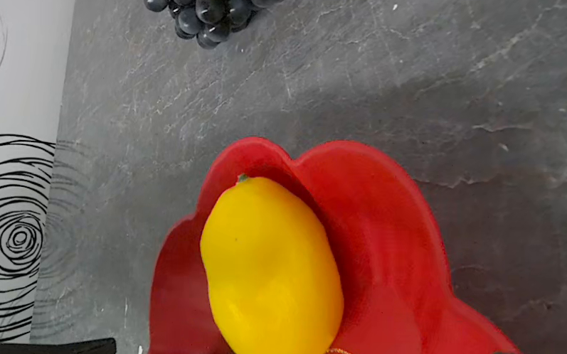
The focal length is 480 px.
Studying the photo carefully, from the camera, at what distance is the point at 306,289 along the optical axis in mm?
208

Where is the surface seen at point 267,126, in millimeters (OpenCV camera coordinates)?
(-12, -33, 316)

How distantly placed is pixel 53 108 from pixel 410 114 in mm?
710

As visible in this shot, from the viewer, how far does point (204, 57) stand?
1.280 feet

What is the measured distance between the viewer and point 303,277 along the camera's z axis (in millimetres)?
208

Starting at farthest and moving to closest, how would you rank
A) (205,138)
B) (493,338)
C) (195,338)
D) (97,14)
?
(97,14), (205,138), (195,338), (493,338)

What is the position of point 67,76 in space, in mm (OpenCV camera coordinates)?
(-333, -147, 708)

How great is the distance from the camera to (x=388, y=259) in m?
0.222

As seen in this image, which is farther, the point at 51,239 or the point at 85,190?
the point at 51,239

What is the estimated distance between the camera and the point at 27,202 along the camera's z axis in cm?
75.9

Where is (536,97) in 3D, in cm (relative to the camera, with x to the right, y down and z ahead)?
(9.8, -3.0, 18.6)

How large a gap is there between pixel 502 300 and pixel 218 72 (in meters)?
0.253

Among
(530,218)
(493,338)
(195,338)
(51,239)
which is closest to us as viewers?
(493,338)

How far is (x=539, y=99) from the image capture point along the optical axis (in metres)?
0.186

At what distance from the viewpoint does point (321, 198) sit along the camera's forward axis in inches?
8.86

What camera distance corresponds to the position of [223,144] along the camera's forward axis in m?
0.357

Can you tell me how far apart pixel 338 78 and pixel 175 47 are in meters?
0.221

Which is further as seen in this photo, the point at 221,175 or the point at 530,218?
the point at 221,175

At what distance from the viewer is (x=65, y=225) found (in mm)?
635

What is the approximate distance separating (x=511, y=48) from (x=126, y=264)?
0.391 metres

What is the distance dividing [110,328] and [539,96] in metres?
0.435

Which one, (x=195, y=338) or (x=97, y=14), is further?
(x=97, y=14)

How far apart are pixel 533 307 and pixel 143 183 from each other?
35.8 cm
